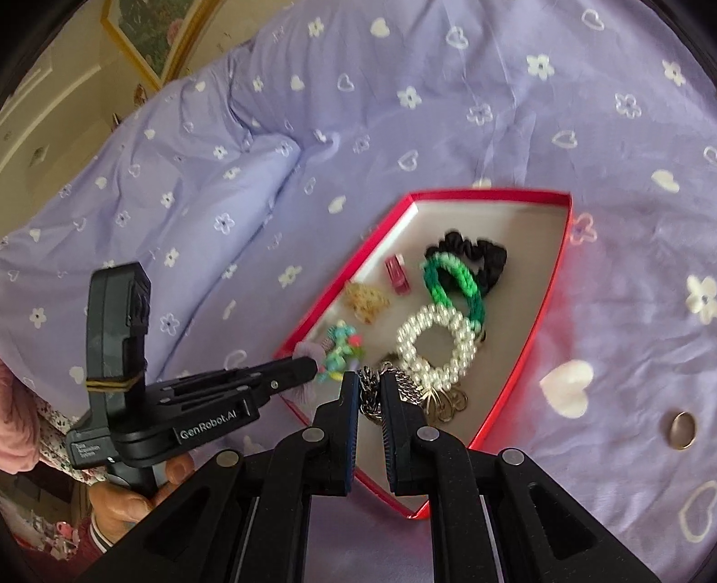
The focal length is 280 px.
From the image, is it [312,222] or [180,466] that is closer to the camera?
[180,466]

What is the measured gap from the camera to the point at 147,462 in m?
0.08

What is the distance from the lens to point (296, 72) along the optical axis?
46.4 centimetres

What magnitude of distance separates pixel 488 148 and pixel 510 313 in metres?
0.26

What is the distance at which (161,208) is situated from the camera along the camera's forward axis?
58.8 cm

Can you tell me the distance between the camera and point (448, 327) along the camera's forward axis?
0.19 meters

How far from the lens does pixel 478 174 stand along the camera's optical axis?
1.036 ft

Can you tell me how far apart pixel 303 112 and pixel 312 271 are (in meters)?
0.43

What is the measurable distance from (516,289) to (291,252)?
0.36 meters

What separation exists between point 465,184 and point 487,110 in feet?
0.50

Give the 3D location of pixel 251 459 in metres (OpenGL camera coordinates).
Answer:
(-0.032, -0.049, -0.068)

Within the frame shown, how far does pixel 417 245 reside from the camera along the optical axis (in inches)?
12.08

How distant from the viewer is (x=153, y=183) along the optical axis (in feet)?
1.86

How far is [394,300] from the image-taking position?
0.886ft

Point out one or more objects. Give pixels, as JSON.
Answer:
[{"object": "gold ring", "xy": [682, 429]}, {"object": "silver chain", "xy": [367, 389]}, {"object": "red-rimmed box", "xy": [543, 293]}]

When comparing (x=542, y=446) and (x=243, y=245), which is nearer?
(x=542, y=446)

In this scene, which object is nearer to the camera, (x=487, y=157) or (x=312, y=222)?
(x=487, y=157)

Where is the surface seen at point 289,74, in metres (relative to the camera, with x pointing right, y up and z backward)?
(-0.157, 0.489, -0.476)
